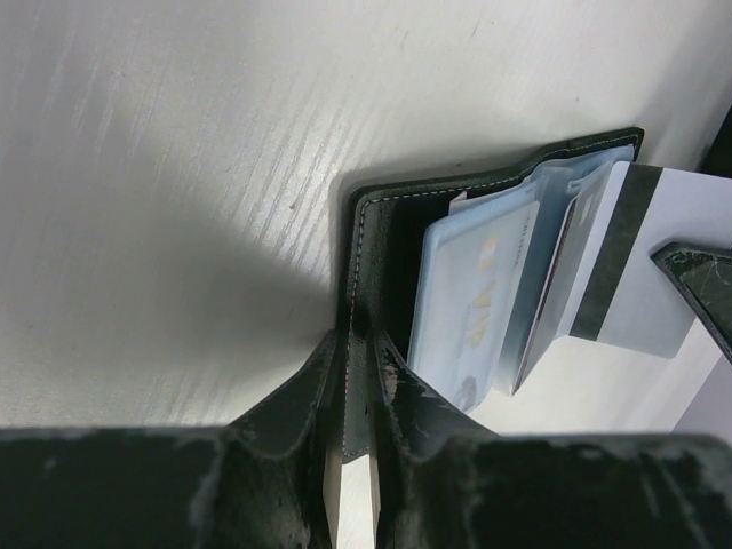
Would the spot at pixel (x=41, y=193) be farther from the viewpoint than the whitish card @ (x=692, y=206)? No.
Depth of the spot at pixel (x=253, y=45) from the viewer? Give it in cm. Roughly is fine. 10 centimeters.
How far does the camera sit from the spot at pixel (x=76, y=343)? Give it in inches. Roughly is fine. 4 inches.
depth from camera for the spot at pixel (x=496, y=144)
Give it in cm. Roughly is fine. 16 centimeters.
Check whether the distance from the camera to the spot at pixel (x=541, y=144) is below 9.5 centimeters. No.
